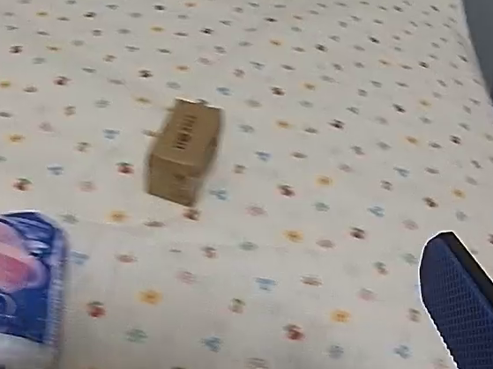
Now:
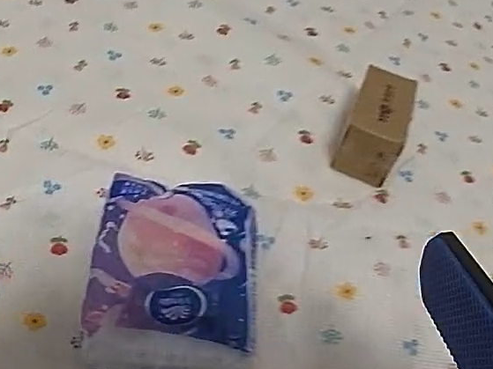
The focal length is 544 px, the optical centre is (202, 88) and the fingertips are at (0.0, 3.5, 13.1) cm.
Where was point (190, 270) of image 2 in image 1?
[5, 281]
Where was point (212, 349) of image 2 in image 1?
[17, 341]
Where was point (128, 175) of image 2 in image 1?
out of view
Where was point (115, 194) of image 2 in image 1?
out of view
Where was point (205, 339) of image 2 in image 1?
[15, 335]
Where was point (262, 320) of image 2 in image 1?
[71, 322]
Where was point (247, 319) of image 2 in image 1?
[47, 319]
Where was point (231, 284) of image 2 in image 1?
[36, 292]
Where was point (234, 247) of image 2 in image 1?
[42, 262]
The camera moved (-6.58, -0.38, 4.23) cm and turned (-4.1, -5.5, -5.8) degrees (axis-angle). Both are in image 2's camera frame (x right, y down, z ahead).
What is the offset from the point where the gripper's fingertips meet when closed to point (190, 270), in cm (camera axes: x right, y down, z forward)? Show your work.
Same point in image 1: (5, 281)
Lens distortion: too large to triangulate
Depth ≈ 17.5 cm
Right of the camera ≈ -0.4 cm
Down from the camera ≈ 6.1 cm
From the fingertips = (right, down, depth) - fingertips = (-0.4, 6.1, 17.5) - (0.0, 3.5, 13.1) = (-0.4, 2.6, 4.4) cm
Between the fingers? no
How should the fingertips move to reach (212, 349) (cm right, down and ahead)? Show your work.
Same point in image 1: (17, 341)
Lens distortion: too large to triangulate
Depth ≈ 15.8 cm
Right of the camera ≈ 0.3 cm
Down from the camera ≈ 8.3 cm
From the fingertips = (right, down, depth) - fingertips = (0.3, 8.3, 15.8) - (0.0, 3.5, 13.1) = (0.3, 4.8, 2.7) cm
Between the fingers? no
